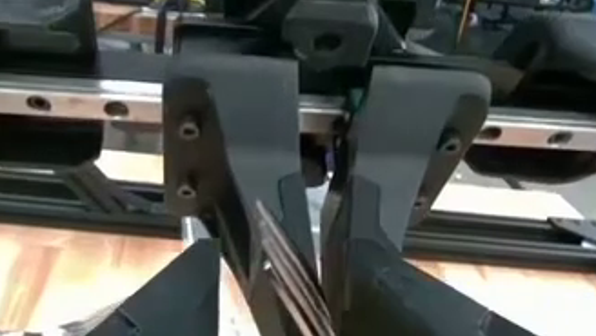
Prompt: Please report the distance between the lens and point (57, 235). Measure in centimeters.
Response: 52.0 cm.

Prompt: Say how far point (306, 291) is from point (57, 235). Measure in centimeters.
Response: 46.1 cm.

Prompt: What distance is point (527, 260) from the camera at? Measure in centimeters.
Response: 60.5 cm.

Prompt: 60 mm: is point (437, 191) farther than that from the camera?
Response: Yes.

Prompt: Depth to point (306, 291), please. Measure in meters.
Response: 0.117 m.

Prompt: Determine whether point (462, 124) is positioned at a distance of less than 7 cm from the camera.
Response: No.

